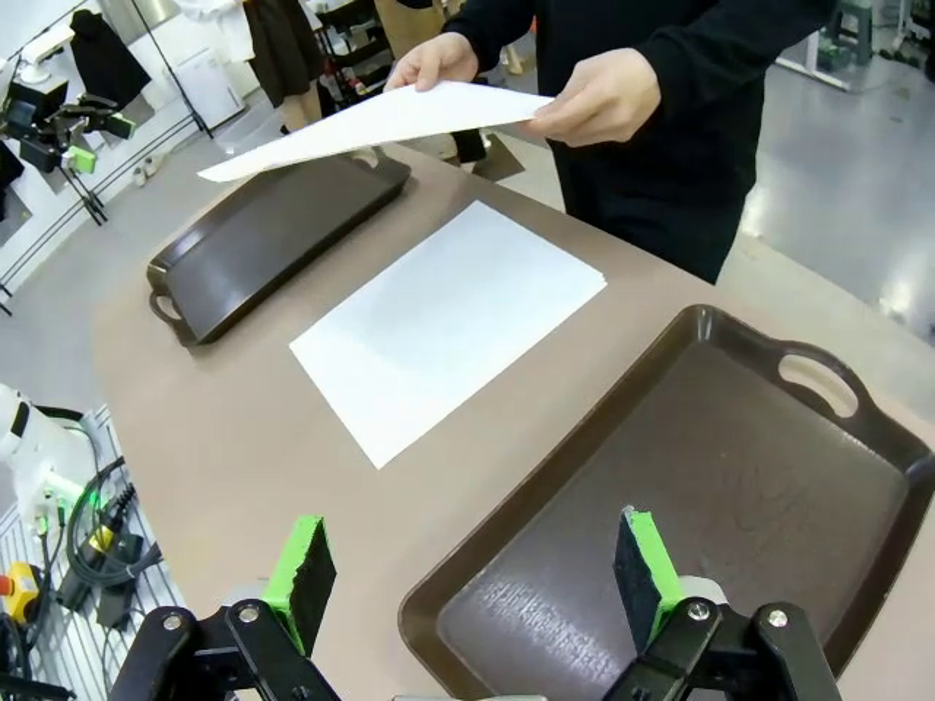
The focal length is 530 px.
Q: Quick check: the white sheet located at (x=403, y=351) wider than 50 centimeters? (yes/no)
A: No
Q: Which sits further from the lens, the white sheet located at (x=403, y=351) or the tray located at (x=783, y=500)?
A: The white sheet
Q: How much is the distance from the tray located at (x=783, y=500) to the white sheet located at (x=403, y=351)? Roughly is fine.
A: 39 centimeters
